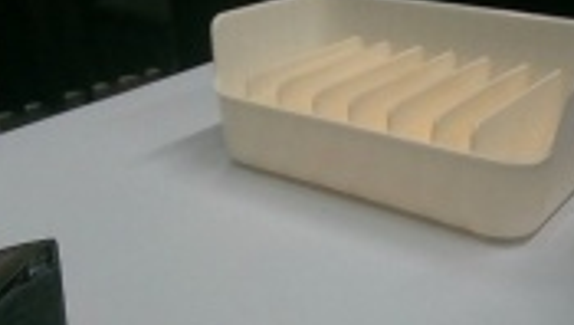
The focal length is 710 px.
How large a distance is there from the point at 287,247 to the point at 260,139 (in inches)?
3.63

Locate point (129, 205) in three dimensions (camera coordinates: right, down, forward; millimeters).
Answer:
(-93, 26, 429)

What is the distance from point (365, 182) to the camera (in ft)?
1.33

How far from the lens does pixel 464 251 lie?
1.198 feet

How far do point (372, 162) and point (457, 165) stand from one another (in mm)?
53

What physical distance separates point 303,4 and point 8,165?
0.23m

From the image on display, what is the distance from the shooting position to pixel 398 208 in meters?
0.40

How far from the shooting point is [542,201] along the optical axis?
1.184 feet

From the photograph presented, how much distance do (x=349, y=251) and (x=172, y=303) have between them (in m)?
0.10

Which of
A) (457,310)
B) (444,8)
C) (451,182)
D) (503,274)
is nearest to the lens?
(457,310)

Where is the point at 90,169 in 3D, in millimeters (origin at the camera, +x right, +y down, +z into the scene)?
(-129, 5, 479)

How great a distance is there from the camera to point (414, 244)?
1.227 feet

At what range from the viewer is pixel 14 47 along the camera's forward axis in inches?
92.35

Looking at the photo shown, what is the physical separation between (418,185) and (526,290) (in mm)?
84

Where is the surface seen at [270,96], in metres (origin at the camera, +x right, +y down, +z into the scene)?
(-0.009, -0.039, 0.449)

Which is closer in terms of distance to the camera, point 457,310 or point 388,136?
point 457,310

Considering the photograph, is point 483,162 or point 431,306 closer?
point 431,306

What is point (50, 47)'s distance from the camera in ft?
7.96

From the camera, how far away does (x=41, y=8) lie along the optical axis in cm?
237.0

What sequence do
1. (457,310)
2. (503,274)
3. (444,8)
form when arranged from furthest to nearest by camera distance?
(444,8)
(503,274)
(457,310)

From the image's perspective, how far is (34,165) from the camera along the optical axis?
1.593 feet

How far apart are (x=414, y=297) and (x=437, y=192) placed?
0.232 feet
